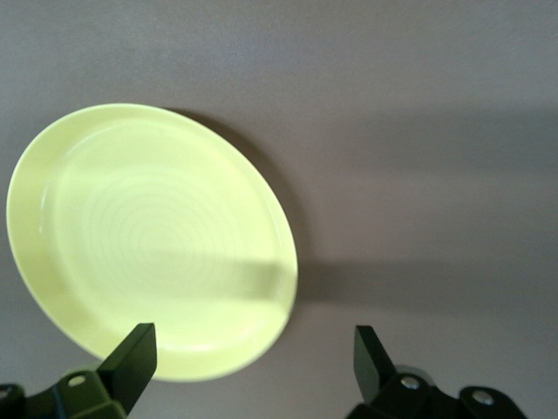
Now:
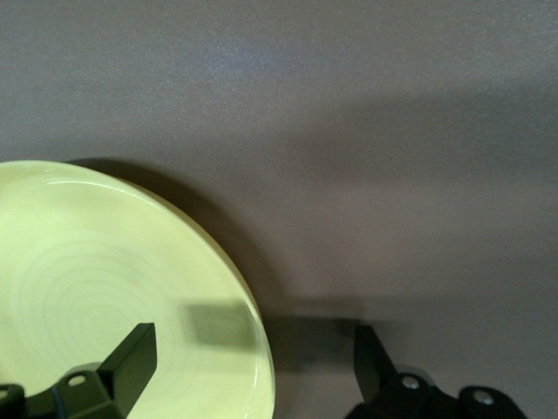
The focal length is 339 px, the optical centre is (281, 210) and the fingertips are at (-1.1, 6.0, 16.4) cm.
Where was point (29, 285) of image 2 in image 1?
[102, 204]
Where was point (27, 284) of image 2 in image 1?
[100, 202]
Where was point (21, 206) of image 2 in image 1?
[105, 141]
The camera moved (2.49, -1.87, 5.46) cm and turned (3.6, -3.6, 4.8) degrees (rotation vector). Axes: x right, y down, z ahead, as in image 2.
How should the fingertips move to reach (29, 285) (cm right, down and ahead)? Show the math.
Match in image 1: (102, 204)
Lens distortion: small
With the camera's turn undone = (102, 204) rotated by (-3.6, 3.6, -4.8) degrees = (129, 239)
Shift in x = 129 - 29 = 100 px
Pixels from centre = 129 - 281 = -152 px
Depth = (focal length * move right - pixels from centre * move ahead) / shift = (339 * 2.49 - (-152) * 5.46) / 100 = (844.11 - (-829.92)) / 100 = 1674.03 / 100 = 16.7 cm
Right of the camera ~ -12.6 cm
Down from the camera ~ 3.7 cm
Offset = (right, down, depth) - fingertips = (-12.6, 3.7, 16.7) - (-1.1, 6.0, 16.4) = (-11.5, -2.3, 0.3) cm
Would the fingertips close on that exact spot? no
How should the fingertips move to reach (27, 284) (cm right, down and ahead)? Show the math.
Match in image 1: (100, 202)
Lens distortion: small
With the camera's turn undone = (100, 202) rotated by (-3.6, 3.6, -4.8) degrees = (127, 237)
Shift in x = 127 - 27 = 100 px
Pixels from centre = 127 - 281 = -154 px
Depth = (focal length * move right - pixels from centre * move ahead) / shift = (339 * 2.49 - (-154) * 5.46) / 100 = (844.11 - (-840.84)) / 100 = 1684.95 / 100 = 16.8 cm
Right of the camera ~ -12.8 cm
Down from the camera ~ 3.7 cm
Offset = (right, down, depth) - fingertips = (-12.8, 3.7, 16.8) - (-1.1, 6.0, 16.4) = (-11.7, -2.3, 0.4) cm
Would the fingertips close on that exact spot? no
